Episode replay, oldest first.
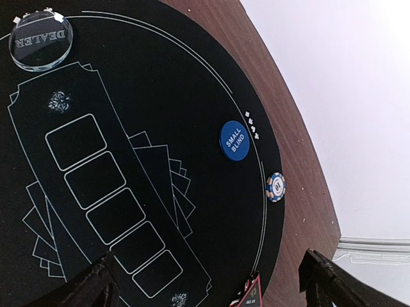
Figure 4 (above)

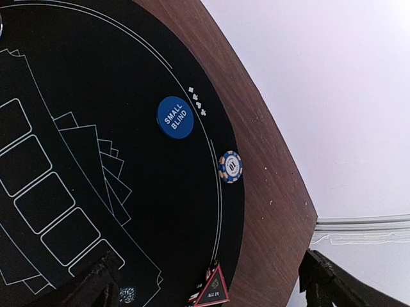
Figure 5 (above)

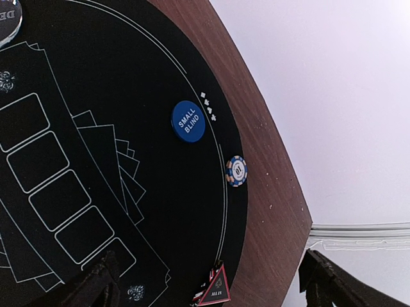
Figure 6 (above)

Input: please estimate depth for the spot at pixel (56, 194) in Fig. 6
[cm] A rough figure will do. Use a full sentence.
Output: The camera sees the spot at pixel (56, 194) in Fig. 6 at a depth of 14 centimeters.
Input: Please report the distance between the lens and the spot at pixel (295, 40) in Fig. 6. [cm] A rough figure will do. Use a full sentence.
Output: The depth at the spot at pixel (295, 40) in Fig. 6 is 30 centimeters.
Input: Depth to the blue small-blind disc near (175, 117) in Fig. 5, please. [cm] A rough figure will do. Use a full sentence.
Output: From where the picture was taken, the blue small-blind disc near (175, 117) in Fig. 5 is about 23 centimeters away.
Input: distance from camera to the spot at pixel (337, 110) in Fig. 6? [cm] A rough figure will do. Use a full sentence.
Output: The estimated depth of the spot at pixel (337, 110) in Fig. 6 from the camera is 34 centimeters.
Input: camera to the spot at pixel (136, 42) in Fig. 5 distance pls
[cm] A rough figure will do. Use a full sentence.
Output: The spot at pixel (136, 42) in Fig. 5 appears at a camera distance of 22 centimeters.
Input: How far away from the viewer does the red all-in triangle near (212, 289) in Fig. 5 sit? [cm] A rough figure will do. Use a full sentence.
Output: The red all-in triangle near (212, 289) in Fig. 5 has a depth from the camera of 22 centimeters.
